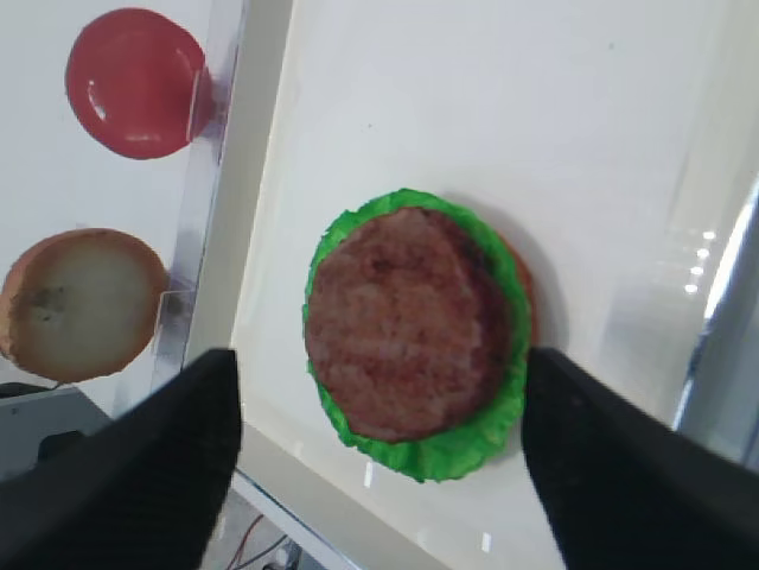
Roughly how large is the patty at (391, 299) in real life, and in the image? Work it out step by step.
Physical size ~ 8.4 cm
Edges: (357, 229), (453, 426)
Apparent size = sqrt((453 - 357)**2 + (426 - 229)**2) = 219 px
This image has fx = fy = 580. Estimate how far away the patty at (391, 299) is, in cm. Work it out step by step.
Depth = focal length * physical size / apparent size = 580 * 8.4 / 219 = 22.2 cm
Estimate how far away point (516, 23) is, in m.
0.24
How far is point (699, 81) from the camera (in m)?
0.20
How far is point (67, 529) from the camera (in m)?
0.06
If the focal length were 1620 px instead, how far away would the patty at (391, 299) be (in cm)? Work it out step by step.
Depth = focal length * physical size / apparent size = 1620 * 8.4 / 219 = 62.1 cm
